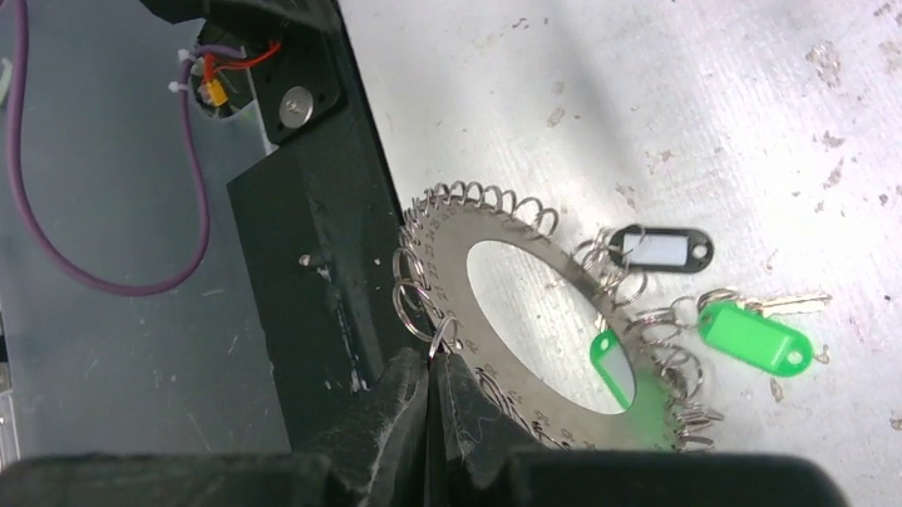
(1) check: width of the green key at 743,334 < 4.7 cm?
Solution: Yes.
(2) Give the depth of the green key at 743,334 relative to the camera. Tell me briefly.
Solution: Looking through the camera, the green key at 743,334 is about 24.6 cm away.
